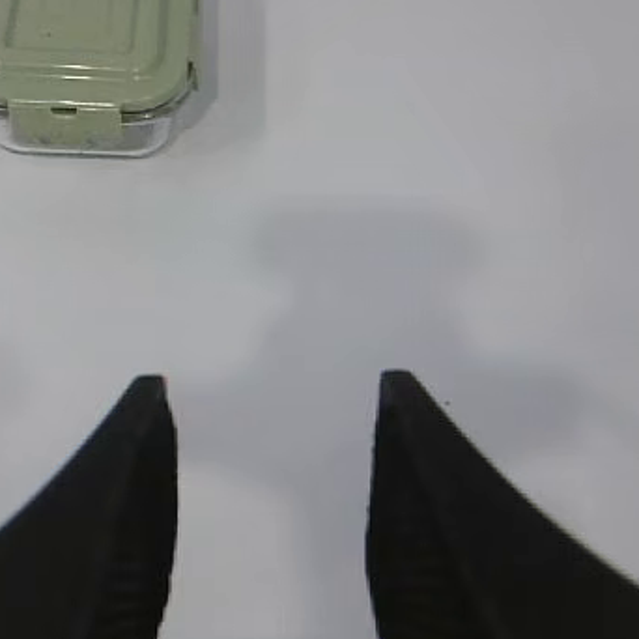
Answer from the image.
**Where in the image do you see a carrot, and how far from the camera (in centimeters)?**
not in this picture

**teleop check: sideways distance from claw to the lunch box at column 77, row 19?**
left by 7.9 centimeters

